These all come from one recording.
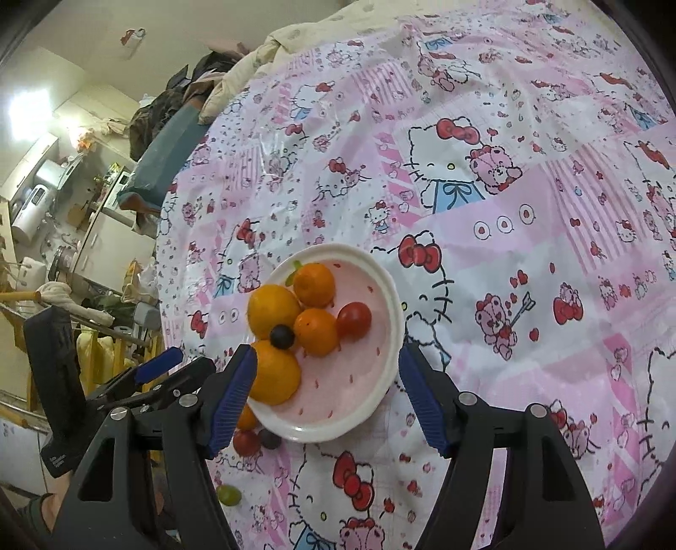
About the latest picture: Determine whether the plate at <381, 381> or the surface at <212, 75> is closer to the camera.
plate at <381, 381>
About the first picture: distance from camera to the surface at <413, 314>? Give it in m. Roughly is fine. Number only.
0.20
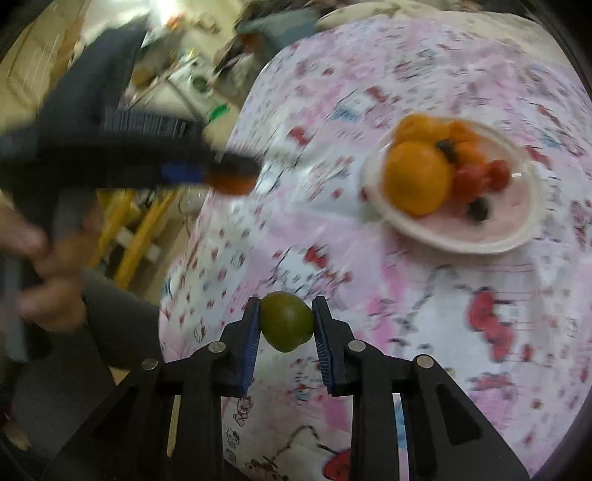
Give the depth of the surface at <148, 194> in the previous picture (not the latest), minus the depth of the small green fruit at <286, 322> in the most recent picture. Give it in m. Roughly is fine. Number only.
0.34
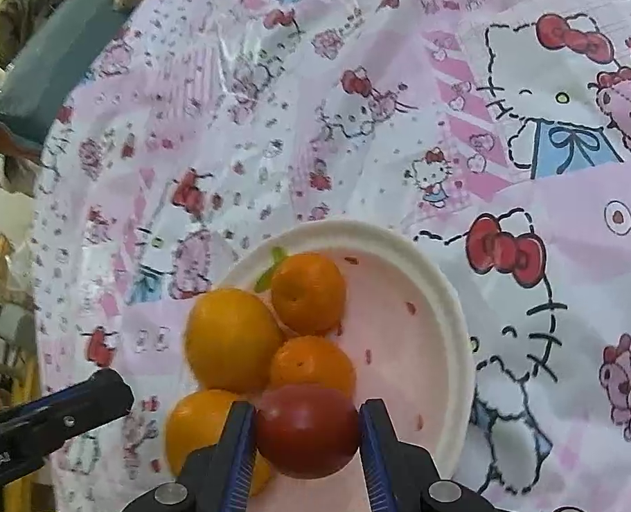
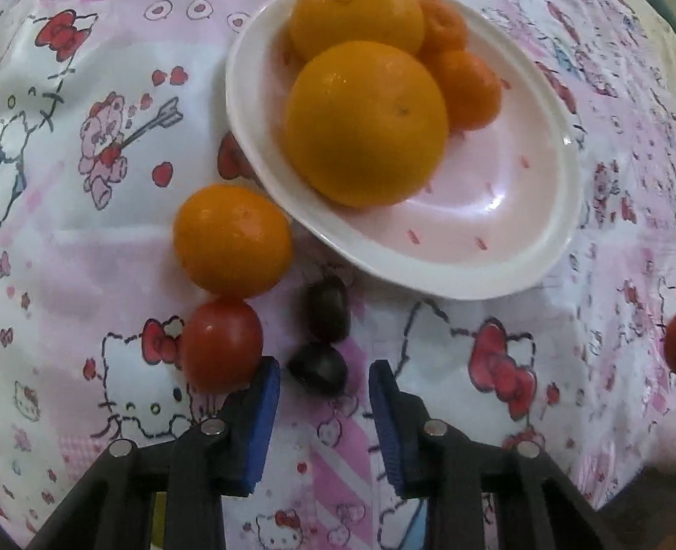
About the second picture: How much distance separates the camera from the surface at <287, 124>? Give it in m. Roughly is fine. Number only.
0.31
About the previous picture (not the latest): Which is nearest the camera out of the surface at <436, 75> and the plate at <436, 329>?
plate at <436, 329>
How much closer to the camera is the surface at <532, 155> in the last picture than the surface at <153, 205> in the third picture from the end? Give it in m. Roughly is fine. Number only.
1.18
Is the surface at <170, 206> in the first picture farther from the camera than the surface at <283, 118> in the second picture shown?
yes
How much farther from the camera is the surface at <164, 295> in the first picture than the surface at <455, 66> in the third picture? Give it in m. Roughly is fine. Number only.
0.20
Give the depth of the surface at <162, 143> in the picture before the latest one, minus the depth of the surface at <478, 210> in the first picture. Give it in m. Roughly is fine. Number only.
0.24
